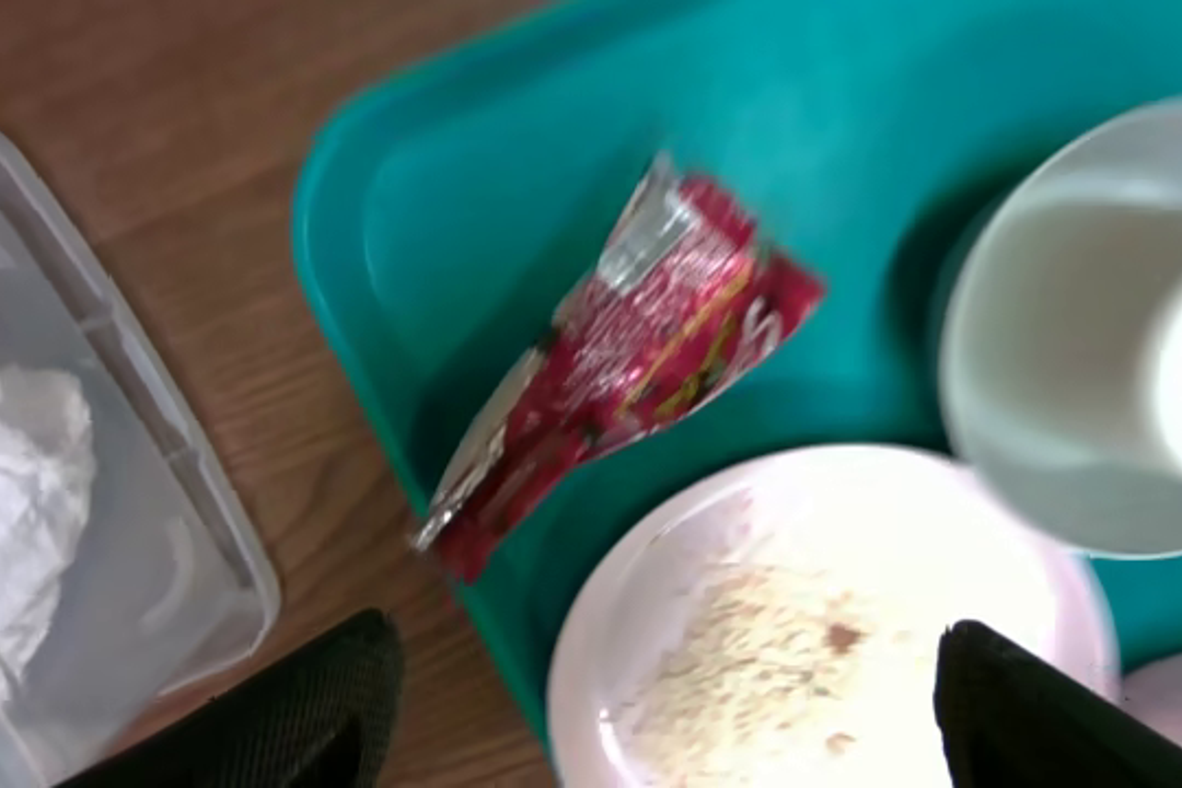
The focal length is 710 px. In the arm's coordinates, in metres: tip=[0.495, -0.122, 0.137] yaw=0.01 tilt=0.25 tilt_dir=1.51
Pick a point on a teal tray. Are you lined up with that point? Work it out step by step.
Teal tray: at (848, 110)
Where the gripper would land: (662, 427)
Offset right in the picture ≈ 0.056 m
Offset up in the picture ≈ 0.092 m
Picture right, in the arm's axes = (cos(yaw), sin(yaw)) = (cos(0.01), sin(0.01)) = (1.000, 0.010)
Picture up, in the arm's axes = (-sin(yaw), cos(yaw)) = (-0.010, 1.000)
Move = offset right × picture right + offset up × picture up = 0.056 × (1.000, 0.010) + 0.092 × (-0.010, 1.000) = (0.055, 0.093) m
Goal = tip + move = (0.495, -0.122) + (0.055, 0.093) = (0.550, -0.029) m
Length of the move = √(0.055² + 0.093²) = 0.108 m
Lined up (within 0.02 m)? 0.108 ≥ 0.02, so no
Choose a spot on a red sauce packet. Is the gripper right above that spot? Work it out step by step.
Red sauce packet: at (624, 349)
Where the gripper would land: (662, 427)
Offset right in the picture ≈ -0.011 m
Offset up in the picture ≈ 0.023 m
Picture right, in the arm's axes = (cos(yaw), sin(yaw)) = (cos(0.01), sin(0.01)) = (1.000, 0.010)
Picture up, in the arm's axes = (-sin(yaw), cos(yaw)) = (-0.010, 1.000)
Move = offset right × picture right + offset up × picture up = -0.011 × (1.000, 0.010) + 0.023 × (-0.010, 1.000) = (-0.011, 0.023) m
Goal = tip + move = (0.495, -0.122) + (-0.011, 0.023) = (0.484, -0.099) m
Length of the move = √((-0.011)² + 0.023²) = 0.025 m
Lined up (within 0.02 m)? 0.025 ≥ 0.02, so no
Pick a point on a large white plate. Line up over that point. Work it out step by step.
Large white plate: at (848, 546)
Where the gripper would land: (662, 427)
Offset right in the picture ≈ 0.061 m
Offset up in the picture ≈ -0.043 m
Picture right, in the arm's axes = (cos(yaw), sin(yaw)) = (cos(0.01), sin(0.01)) = (1.000, 0.010)
Picture up, in the arm's axes = (-sin(yaw), cos(yaw)) = (-0.010, 1.000)
Move = offset right × picture right + offset up × picture up = 0.061 × (1.000, 0.010) + (-0.043) × (-0.010, 1.000) = (0.061, -0.042) m
Goal = tip + move = (0.495, -0.122) + (0.061, -0.042) = (0.556, -0.164) m
Length of the move = √(0.061² + (-0.042)²) = 0.074 m
Lined up already (within 0.02 m)? 0.074 ≥ 0.02, so no
